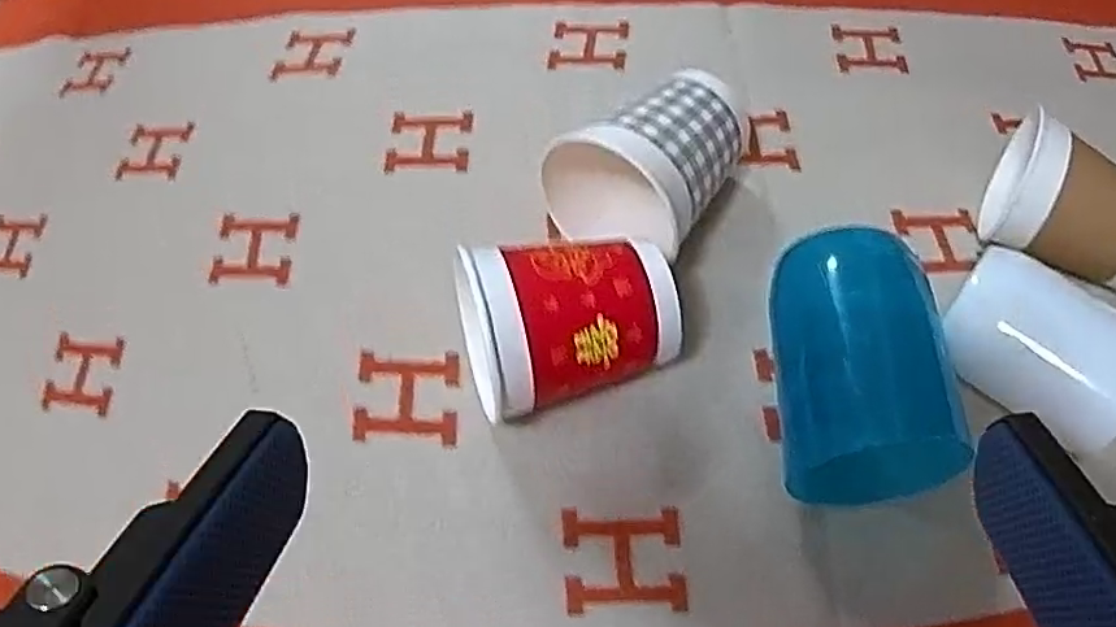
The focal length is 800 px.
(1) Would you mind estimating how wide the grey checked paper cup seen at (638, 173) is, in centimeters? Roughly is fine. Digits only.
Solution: 6
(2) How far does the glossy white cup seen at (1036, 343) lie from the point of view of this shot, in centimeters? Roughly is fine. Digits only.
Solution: 30
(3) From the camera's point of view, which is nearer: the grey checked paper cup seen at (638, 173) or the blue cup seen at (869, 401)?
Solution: blue cup
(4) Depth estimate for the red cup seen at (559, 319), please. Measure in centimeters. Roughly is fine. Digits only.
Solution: 29
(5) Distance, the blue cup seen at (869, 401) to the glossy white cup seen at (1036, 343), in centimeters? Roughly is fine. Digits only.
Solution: 8
